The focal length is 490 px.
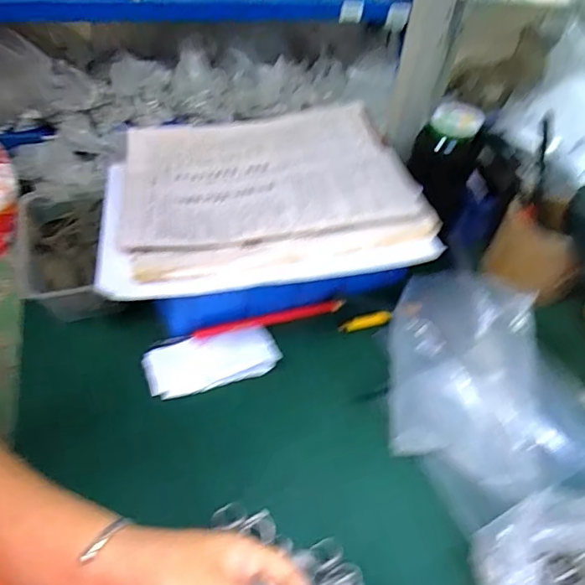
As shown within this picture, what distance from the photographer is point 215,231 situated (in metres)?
0.435

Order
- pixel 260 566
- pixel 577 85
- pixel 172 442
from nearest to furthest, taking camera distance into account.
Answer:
pixel 260 566
pixel 172 442
pixel 577 85

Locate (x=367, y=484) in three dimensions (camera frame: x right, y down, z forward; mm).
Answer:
(61, 156, 399)

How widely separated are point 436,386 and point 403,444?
0.082 m

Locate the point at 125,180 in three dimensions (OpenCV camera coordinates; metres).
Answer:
(-0.167, -0.112, 0.488)

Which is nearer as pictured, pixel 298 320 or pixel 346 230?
pixel 346 230

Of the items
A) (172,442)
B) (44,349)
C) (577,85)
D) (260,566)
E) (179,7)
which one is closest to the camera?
(260,566)

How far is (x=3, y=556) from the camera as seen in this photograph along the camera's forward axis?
0.874 ft

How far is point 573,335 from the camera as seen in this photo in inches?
21.17

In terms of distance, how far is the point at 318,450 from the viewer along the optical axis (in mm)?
415

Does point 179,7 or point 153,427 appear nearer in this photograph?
point 153,427

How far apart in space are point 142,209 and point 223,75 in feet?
5.232

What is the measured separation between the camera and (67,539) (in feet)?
0.897

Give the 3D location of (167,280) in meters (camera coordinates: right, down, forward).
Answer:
(-0.104, -0.010, 0.406)

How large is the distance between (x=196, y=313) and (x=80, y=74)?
1797 millimetres

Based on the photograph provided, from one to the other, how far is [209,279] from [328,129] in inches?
8.83

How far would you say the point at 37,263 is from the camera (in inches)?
18.79

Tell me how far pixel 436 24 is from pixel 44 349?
0.490 m

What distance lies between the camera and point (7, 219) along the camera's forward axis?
1.581 metres

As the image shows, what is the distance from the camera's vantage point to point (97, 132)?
1830mm

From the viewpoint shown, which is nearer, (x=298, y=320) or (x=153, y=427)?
(x=153, y=427)

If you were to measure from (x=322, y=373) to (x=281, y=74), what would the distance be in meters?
1.640

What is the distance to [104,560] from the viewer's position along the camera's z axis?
26.1 centimetres
